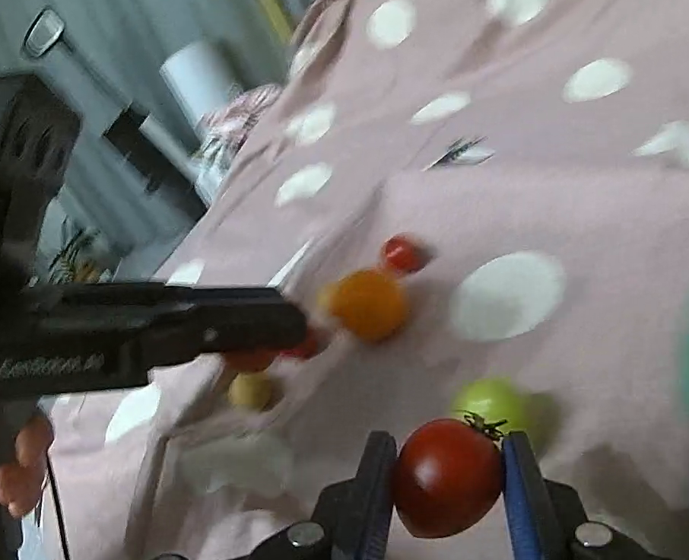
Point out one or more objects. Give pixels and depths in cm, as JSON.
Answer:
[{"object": "red tomato", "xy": [446, 479], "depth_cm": 10.1}]

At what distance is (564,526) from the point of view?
0.230 ft

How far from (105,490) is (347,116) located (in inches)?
21.71

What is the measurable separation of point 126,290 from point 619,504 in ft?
0.727

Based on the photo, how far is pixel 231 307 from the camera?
0.166 m

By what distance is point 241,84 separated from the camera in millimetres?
1339

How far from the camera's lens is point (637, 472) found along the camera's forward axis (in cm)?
13.0

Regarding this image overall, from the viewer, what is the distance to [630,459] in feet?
0.451

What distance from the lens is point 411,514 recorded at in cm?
10.4

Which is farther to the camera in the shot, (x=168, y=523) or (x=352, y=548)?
(x=168, y=523)

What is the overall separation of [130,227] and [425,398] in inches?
92.77

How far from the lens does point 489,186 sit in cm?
32.5

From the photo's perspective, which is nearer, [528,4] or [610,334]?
[610,334]

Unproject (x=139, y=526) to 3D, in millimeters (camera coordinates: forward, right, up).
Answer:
(250, -141, -149)

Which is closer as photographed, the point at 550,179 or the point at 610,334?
the point at 610,334

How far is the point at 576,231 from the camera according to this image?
0.268m

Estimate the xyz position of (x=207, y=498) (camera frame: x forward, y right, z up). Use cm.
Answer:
(22.6, -8.0, -11.3)
